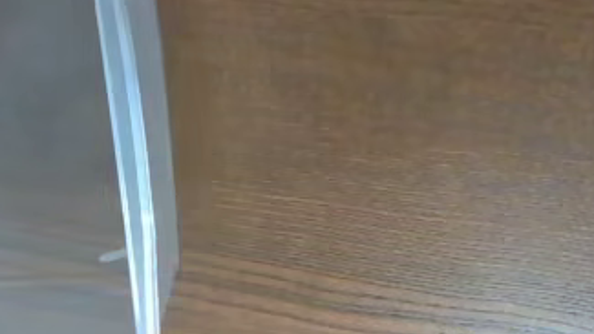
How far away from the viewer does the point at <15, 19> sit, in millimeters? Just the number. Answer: 323
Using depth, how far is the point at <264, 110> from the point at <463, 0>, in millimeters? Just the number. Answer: 114
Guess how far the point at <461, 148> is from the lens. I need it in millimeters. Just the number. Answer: 300
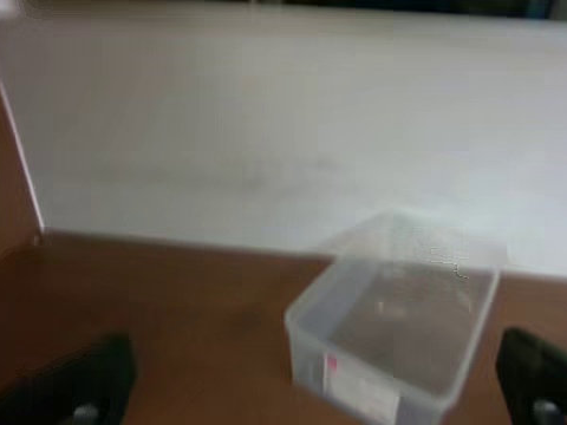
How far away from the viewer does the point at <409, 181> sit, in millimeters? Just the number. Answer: 594
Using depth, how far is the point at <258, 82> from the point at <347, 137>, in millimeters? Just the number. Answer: 156
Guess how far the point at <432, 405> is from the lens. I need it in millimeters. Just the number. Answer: 321
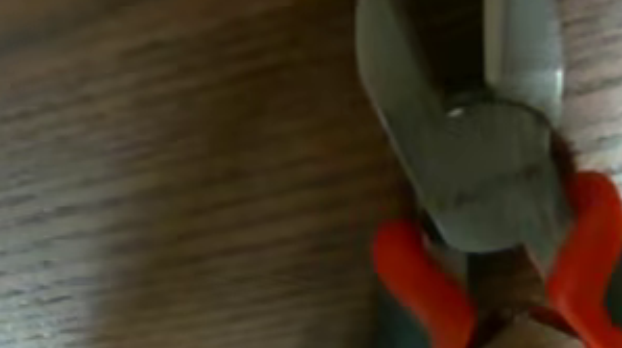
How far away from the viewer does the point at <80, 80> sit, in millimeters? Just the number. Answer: 73
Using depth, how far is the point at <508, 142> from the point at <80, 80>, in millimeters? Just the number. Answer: 44
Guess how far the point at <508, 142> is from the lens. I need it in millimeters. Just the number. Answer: 61
